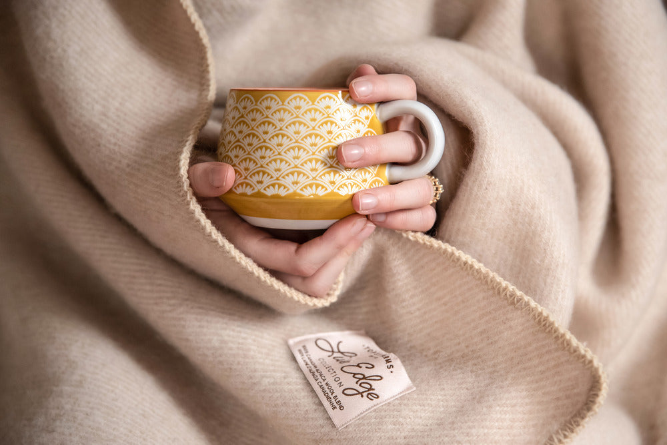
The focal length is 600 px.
Question: length the ceramic mug at [307, 152] please
Answer in a sentence.
Answer: I make the ceramic mug at [307, 152] about 0.113 metres.

Question: How much is the width of the white clothing tag? Tell me briefly.
Answer: Something like 0.053 metres.

Question: What is the true 3D distance from the ceramic mug at [307, 152] to the white clothing tag at [350, 373]? Answer in a sentence.
Answer: It's about 0.134 metres.

Question: Of the white clothing tag and the ceramic mug at [307, 152], which sits deeper in the scene? Tell me briefly.
Answer: the white clothing tag

